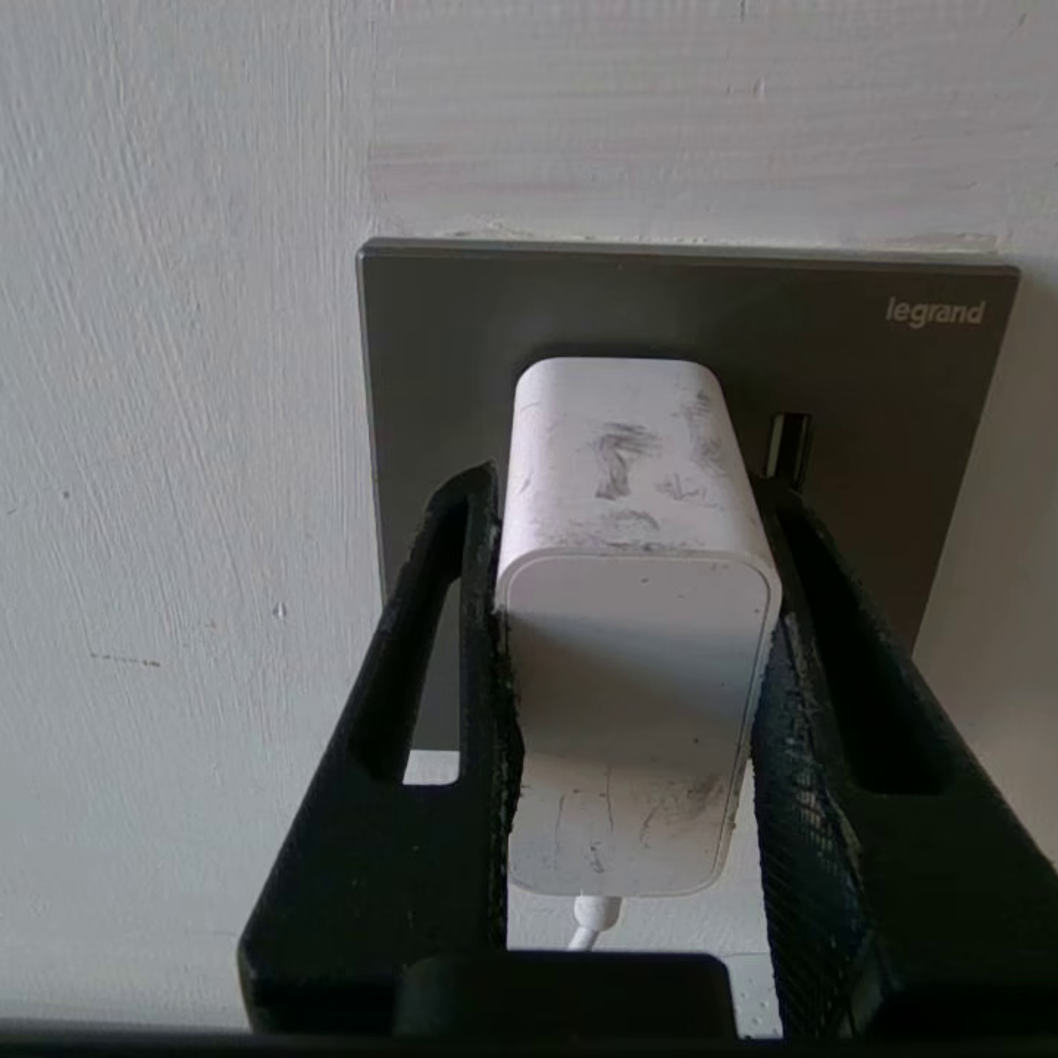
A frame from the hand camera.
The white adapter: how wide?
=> About 29 millimeters across.
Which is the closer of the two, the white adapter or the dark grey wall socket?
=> The white adapter sits closer.
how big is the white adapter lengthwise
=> I make the white adapter about 71 millimeters.
